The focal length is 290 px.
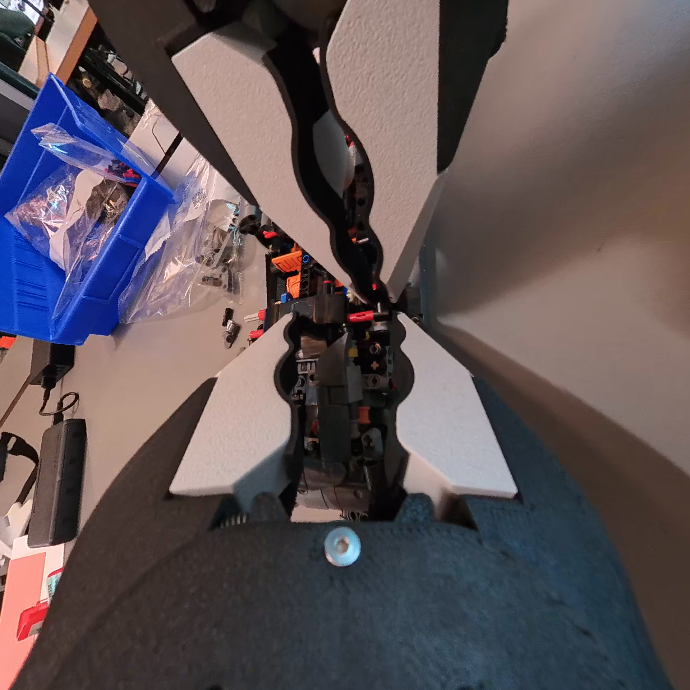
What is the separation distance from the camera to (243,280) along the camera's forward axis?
25.1cm

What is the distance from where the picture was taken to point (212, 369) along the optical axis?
248 millimetres

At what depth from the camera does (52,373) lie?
409mm

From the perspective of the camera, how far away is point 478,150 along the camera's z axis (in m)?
0.17

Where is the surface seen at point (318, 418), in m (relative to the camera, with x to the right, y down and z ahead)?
(-0.012, 0.032, 0.128)

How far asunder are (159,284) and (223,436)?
28.2cm

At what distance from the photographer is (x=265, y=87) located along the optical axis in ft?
0.24

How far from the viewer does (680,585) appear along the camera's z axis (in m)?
0.10

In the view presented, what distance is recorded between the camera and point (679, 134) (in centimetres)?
12.3

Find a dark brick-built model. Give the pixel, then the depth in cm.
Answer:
[336, 392], 12.9 cm

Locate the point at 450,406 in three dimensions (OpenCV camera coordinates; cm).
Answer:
(3.0, 1.7, 8.2)

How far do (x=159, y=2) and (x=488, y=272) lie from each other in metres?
0.15

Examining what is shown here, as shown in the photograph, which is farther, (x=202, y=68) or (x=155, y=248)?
(x=155, y=248)

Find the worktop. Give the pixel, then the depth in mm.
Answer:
[156,373], 290 mm

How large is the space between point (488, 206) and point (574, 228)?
0.04m

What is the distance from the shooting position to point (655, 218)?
4.78 inches

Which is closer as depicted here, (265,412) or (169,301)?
(265,412)

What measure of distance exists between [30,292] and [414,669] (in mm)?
486

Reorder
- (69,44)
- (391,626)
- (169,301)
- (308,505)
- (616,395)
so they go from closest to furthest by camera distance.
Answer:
1. (391,626)
2. (616,395)
3. (308,505)
4. (169,301)
5. (69,44)

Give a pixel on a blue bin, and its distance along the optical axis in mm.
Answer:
(45,239), 388 mm
